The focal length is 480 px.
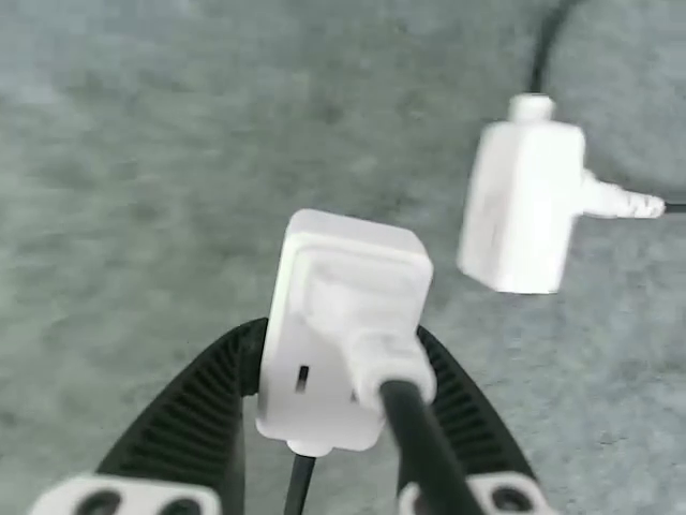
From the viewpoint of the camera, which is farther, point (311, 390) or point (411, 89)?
point (411, 89)

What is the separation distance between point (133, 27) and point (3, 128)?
0.171 feet

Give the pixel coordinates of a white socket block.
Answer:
(343, 259)

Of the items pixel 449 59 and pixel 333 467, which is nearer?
pixel 449 59

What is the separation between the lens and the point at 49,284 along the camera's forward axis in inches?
6.37

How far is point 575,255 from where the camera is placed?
17.1 cm

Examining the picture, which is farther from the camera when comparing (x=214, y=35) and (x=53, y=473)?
(x=53, y=473)

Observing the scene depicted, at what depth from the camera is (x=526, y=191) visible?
0.14 metres

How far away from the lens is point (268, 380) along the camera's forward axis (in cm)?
10.9

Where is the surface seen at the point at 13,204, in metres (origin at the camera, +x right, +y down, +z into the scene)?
(-0.110, -0.017, 0.156)

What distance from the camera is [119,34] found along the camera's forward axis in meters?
0.15

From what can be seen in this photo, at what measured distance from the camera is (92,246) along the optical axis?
0.16 m

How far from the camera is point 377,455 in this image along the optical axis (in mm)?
182

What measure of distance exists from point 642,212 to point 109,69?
0.568ft

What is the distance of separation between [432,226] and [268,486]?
11.4cm

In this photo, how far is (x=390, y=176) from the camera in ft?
0.53

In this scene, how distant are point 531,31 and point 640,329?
112 mm

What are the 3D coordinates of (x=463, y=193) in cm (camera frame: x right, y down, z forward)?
(3.7, -2.2, 16.5)
